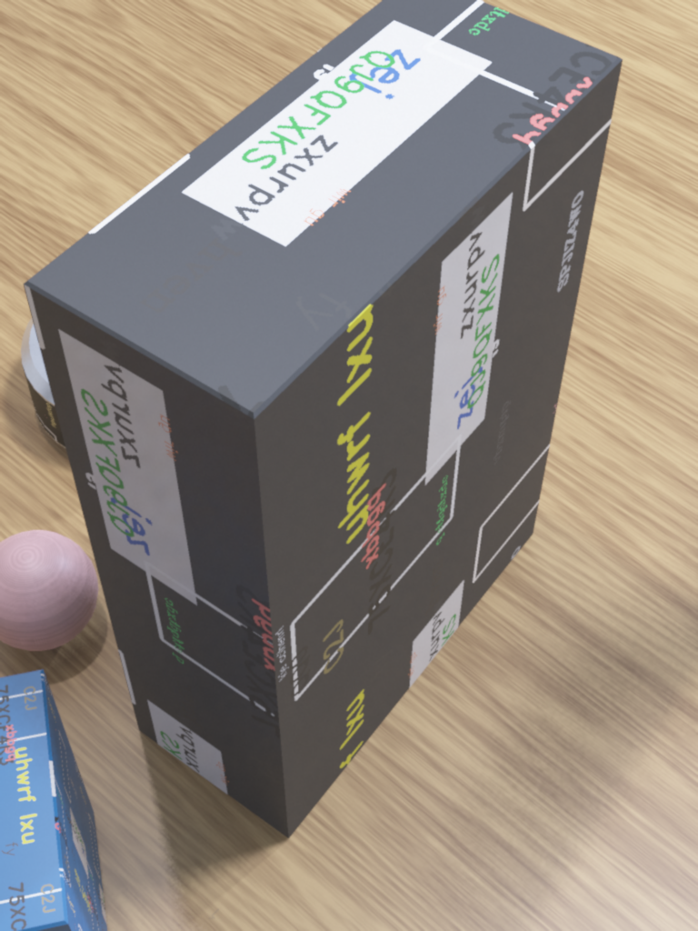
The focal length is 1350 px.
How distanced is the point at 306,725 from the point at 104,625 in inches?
4.84

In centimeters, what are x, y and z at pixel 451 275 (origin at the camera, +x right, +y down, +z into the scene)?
(2.5, -4.6, 32.7)

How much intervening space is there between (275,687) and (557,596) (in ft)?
0.560

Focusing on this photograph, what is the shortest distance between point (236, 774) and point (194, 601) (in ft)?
0.319

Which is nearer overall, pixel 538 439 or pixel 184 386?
pixel 184 386

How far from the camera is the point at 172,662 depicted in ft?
1.320

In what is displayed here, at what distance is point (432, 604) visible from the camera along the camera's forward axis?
1.481ft

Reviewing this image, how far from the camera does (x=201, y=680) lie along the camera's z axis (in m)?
0.397

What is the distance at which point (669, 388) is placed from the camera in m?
0.569

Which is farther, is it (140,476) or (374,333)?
(140,476)

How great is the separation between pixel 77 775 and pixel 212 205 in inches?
7.66

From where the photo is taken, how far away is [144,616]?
0.391 meters

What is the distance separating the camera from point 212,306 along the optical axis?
0.295m

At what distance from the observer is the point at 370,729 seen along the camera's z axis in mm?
463

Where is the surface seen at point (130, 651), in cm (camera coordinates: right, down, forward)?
(-6.8, 5.8, 41.9)

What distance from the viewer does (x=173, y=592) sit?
0.365m

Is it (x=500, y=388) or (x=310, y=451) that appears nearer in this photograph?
(x=310, y=451)

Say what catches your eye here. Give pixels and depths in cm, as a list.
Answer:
- ball (44,590): 46.0 cm
